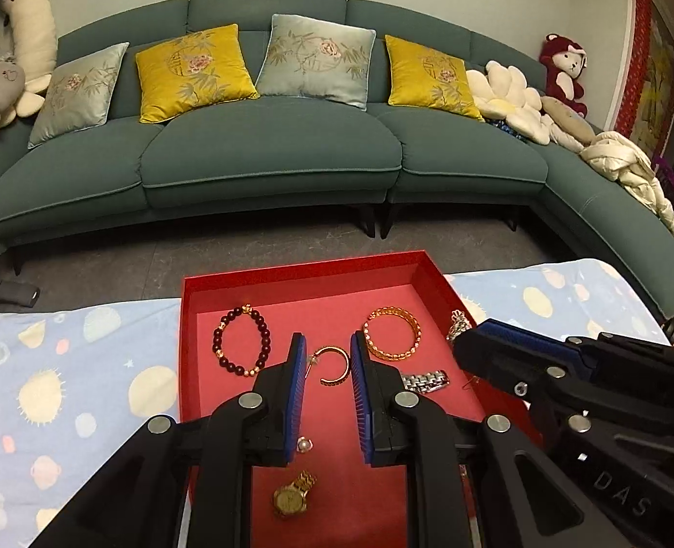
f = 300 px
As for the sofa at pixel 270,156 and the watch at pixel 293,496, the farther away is the sofa.
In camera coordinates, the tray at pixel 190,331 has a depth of 0.23 m.
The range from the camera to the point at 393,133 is 0.81 m.
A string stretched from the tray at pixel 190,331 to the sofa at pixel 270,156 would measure 0.56 m.
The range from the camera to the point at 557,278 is 0.37 m.
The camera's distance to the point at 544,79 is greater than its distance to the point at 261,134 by 0.61 m.
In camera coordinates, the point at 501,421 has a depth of 0.07 m.
